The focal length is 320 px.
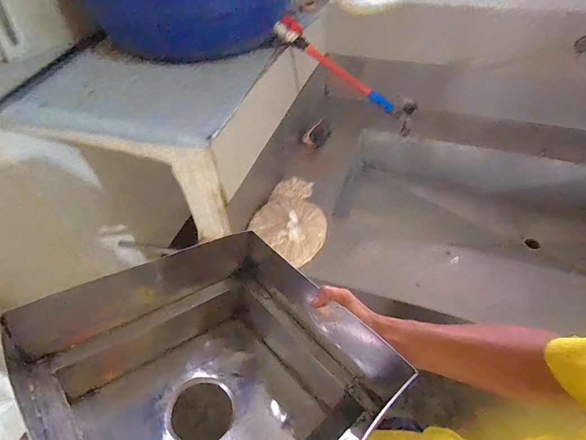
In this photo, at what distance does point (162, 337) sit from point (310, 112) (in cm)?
86.6

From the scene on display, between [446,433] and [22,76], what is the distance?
1.28 metres

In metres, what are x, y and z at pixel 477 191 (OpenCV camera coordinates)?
(0.734, -0.113, 1.278)

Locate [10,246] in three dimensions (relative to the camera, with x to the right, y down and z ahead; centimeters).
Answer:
(-87.8, 8.3, 100.1)

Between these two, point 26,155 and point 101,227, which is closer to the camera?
point 26,155

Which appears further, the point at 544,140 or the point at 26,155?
the point at 544,140

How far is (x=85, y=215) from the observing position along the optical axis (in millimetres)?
1237

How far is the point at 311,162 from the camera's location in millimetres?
1212

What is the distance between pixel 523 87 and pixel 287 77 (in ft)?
3.08

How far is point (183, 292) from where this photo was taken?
60.2 centimetres

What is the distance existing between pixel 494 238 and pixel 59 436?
4.456 ft

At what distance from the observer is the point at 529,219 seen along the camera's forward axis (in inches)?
50.50

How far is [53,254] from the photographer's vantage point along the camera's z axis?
112.8 centimetres

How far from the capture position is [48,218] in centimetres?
110.1

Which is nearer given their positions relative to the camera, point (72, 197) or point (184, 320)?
point (184, 320)

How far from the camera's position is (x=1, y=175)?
949mm

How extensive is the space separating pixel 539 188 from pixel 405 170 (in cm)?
48.8

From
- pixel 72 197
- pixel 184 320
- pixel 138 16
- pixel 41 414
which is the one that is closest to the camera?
pixel 41 414

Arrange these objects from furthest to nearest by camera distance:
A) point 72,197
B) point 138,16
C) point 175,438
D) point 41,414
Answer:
1. point 72,197
2. point 138,16
3. point 175,438
4. point 41,414

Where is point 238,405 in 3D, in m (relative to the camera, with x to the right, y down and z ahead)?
(-0.087, 0.299, 0.517)

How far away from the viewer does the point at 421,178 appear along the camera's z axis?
131.6cm

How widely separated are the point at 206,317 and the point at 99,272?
91.3cm

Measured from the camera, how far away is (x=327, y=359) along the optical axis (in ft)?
1.70
